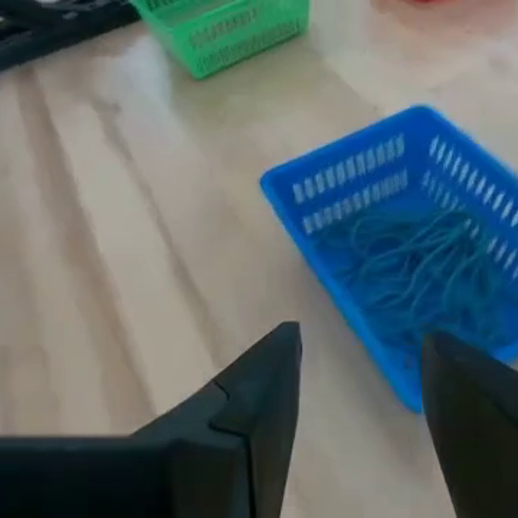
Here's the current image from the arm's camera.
When the blue basket located at (409, 164) is dragged toward the photo's centre, which side of it trails, left or right?
Answer:
Right.
Trimming one side off the image so that the part of the blue basket located at (409, 164) is cut out, which side goes, the left or right?
Answer:
Right.
